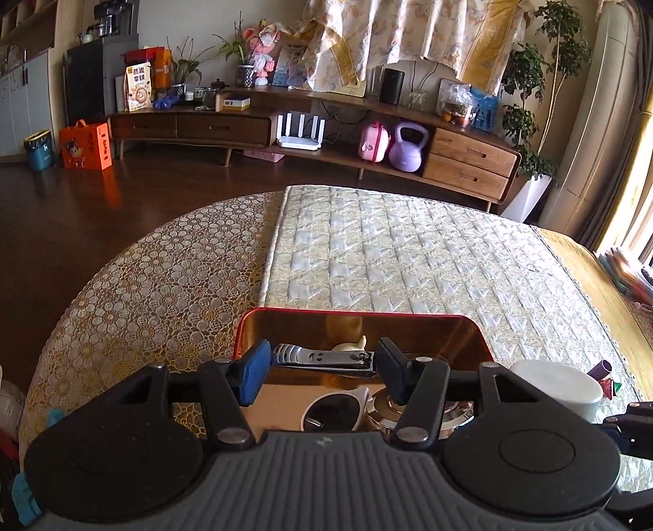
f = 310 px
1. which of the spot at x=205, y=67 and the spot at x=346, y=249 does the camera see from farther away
the spot at x=205, y=67
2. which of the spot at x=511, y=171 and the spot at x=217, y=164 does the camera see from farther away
the spot at x=217, y=164
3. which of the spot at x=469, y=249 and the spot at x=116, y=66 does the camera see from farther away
the spot at x=116, y=66
